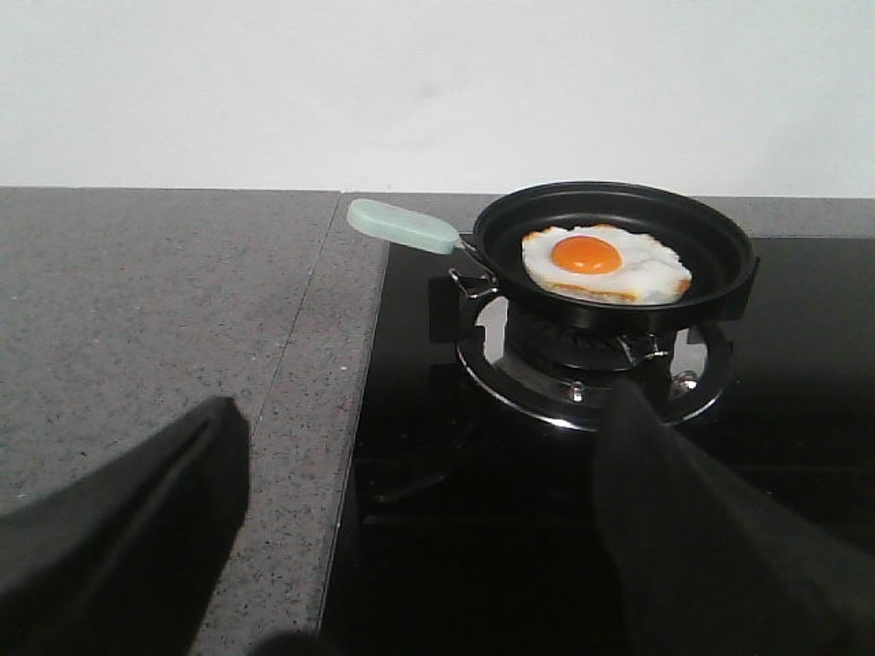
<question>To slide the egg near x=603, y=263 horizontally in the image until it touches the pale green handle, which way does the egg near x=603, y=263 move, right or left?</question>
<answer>Left.</answer>
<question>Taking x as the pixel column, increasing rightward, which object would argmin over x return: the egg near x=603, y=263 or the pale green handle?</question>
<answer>The pale green handle.</answer>
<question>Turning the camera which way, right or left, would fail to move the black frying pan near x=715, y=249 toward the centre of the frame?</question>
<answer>Left.</answer>
